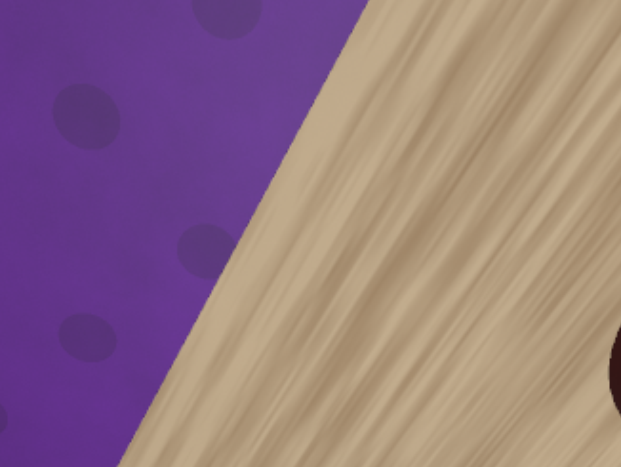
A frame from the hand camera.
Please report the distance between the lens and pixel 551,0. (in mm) 170 millimetres
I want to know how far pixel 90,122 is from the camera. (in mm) 188 millimetres
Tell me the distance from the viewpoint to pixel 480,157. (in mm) 187 millimetres
